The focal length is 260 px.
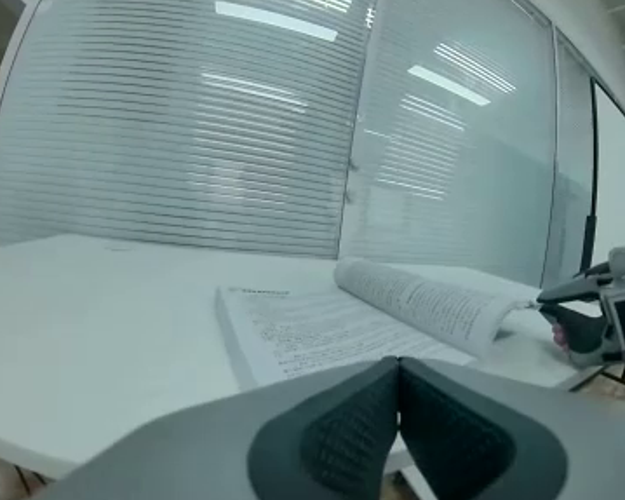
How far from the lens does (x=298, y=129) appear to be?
2.247 ft

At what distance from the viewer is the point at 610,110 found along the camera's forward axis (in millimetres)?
518

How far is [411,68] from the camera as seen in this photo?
701mm

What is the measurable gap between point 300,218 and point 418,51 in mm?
693

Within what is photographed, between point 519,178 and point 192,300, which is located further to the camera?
point 519,178

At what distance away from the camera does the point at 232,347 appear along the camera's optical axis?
0.225 m

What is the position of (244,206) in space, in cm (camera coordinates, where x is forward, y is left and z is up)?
(69.6, 17.8, 11.0)

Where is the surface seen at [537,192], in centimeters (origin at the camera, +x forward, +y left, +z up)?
(88.4, -100.2, 25.4)

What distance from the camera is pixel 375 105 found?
27.74 inches

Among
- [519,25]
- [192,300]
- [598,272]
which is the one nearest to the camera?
[598,272]

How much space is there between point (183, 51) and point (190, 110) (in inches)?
6.75

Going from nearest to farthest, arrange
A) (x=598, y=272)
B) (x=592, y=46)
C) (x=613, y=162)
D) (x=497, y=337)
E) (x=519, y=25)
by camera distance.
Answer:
(x=598, y=272), (x=497, y=337), (x=613, y=162), (x=519, y=25), (x=592, y=46)

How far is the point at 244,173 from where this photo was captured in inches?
26.87

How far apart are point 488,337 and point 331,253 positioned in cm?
57.0

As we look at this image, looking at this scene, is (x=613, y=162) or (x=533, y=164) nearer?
(x=613, y=162)

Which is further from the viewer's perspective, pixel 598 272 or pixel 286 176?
pixel 286 176

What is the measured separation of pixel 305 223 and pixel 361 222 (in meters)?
0.162

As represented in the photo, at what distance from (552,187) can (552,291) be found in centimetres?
115.8

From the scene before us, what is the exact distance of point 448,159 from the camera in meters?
0.777

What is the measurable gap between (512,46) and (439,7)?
0.435 meters

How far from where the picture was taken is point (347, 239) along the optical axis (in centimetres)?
75.2

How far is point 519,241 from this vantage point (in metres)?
0.898

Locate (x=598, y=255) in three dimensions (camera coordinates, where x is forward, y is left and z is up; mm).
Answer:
(582, -995, -46)
